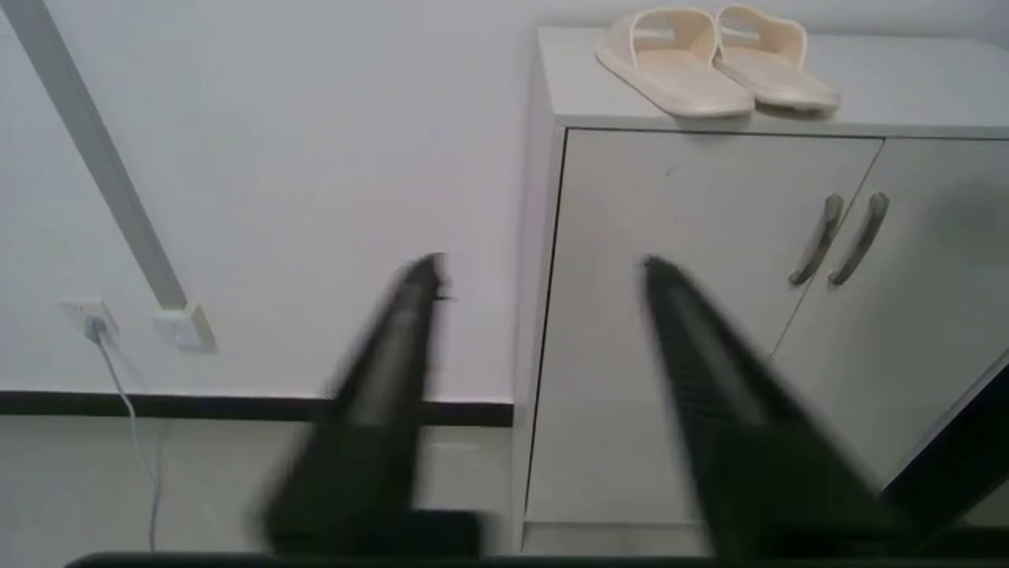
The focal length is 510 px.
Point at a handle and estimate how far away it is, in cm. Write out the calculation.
Position in the image: (836, 204)
Opposite edges: (798, 285), (839, 198)
Size in pixels = √((839 - 798)² + (285 - 198)²) = 96 px
True size ≈ 7.5 cm
Distance = focal length × true size / size in pixels = 510 × 7.5 / 96 = 39.8 cm
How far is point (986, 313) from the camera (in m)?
0.447
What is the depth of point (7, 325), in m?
0.754
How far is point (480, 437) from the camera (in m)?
0.887
